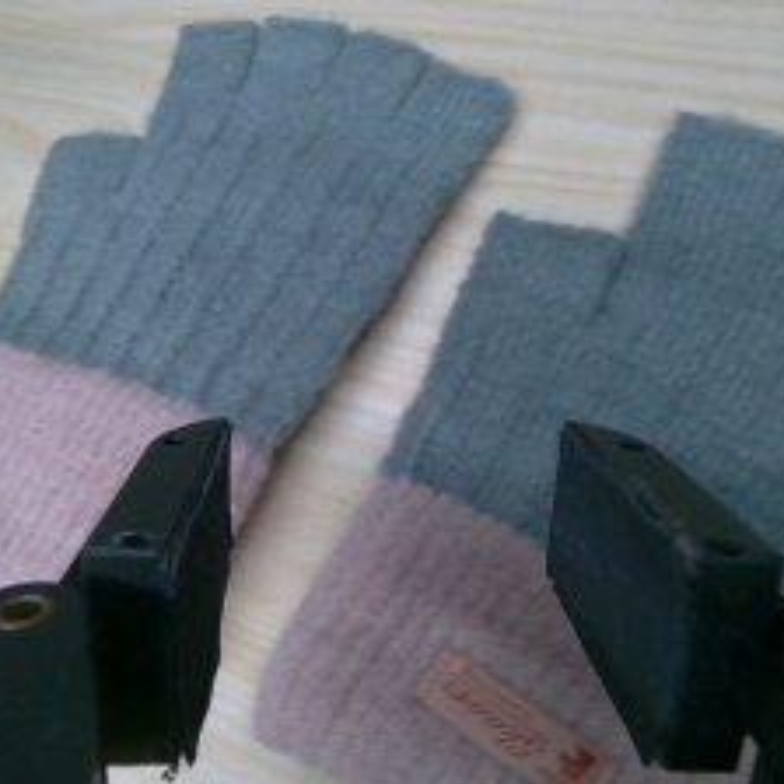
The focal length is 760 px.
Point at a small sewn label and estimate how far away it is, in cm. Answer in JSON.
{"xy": [512, 736], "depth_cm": 12.0}
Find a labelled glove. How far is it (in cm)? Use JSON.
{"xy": [782, 351], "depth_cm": 13.6}
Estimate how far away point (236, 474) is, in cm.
15.4
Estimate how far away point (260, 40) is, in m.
0.196
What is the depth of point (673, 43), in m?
0.172
